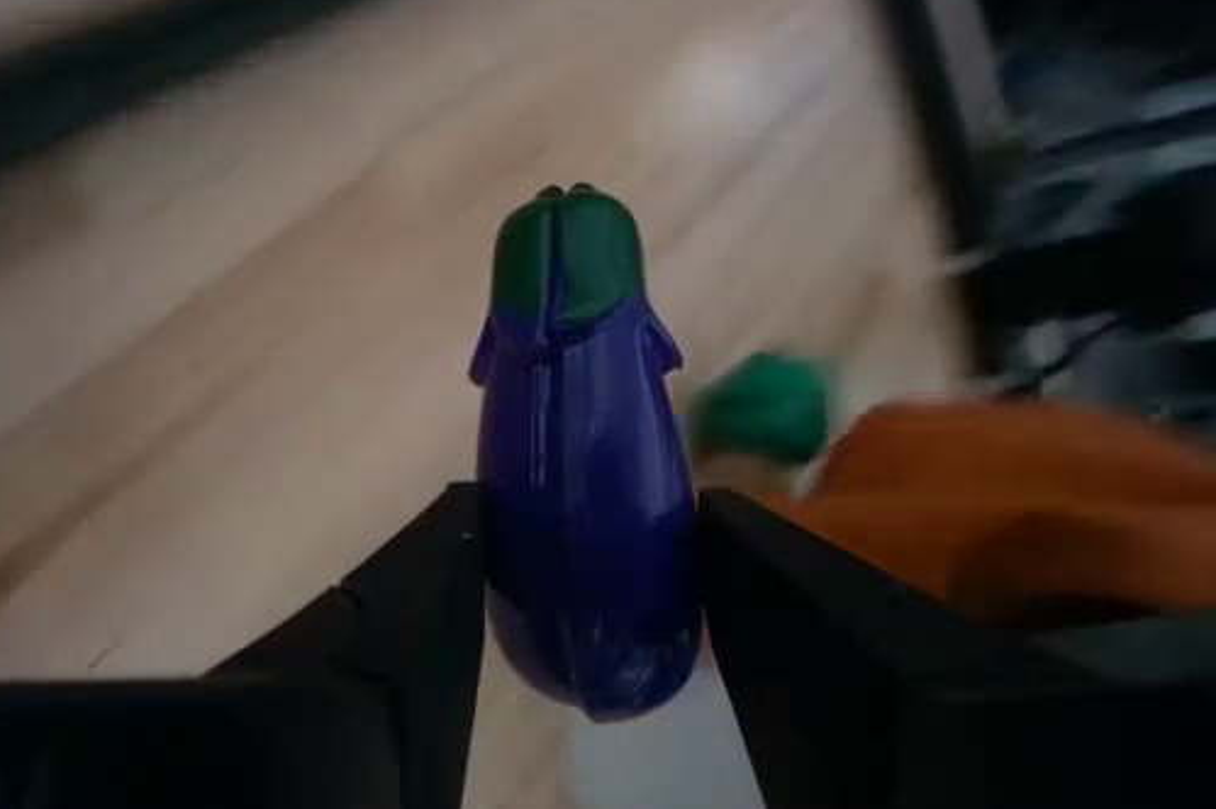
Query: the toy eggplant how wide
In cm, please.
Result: I'd estimate 2.7 cm.
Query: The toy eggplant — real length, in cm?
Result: 6.9 cm.
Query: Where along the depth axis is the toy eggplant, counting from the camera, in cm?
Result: Approximately 9.6 cm.
